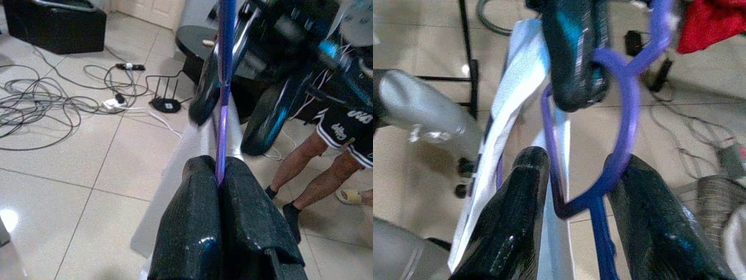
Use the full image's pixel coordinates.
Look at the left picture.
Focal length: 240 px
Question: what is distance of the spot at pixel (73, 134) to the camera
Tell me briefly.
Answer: The range from the camera to the spot at pixel (73, 134) is 46.8 in.

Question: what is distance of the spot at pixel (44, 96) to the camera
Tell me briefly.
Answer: The range from the camera to the spot at pixel (44, 96) is 51.3 in.

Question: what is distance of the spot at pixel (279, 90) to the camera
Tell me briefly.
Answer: The range from the camera to the spot at pixel (279, 90) is 5.8 in.

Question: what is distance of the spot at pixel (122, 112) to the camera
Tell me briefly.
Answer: The range from the camera to the spot at pixel (122, 112) is 55.9 in.

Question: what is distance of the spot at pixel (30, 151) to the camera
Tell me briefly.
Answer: The range from the camera to the spot at pixel (30, 151) is 41.2 in.

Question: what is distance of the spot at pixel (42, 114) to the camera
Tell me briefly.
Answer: The range from the camera to the spot at pixel (42, 114) is 47.7 in.

